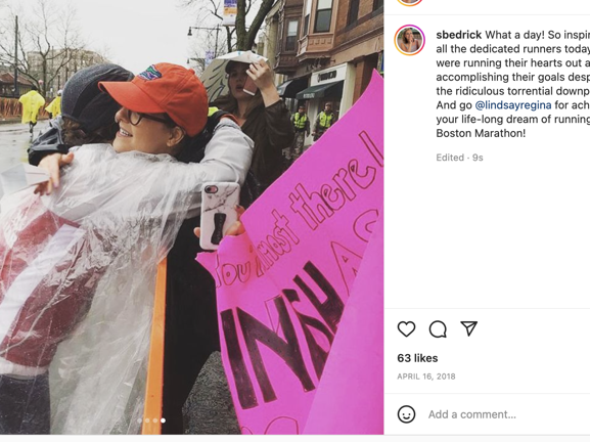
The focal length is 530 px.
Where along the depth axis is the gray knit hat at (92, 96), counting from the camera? 1232 mm.
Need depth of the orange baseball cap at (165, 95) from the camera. 1108 mm.
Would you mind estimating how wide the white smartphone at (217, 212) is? 81 mm.
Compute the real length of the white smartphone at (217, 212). 147 mm.
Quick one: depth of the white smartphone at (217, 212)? 1131 mm.
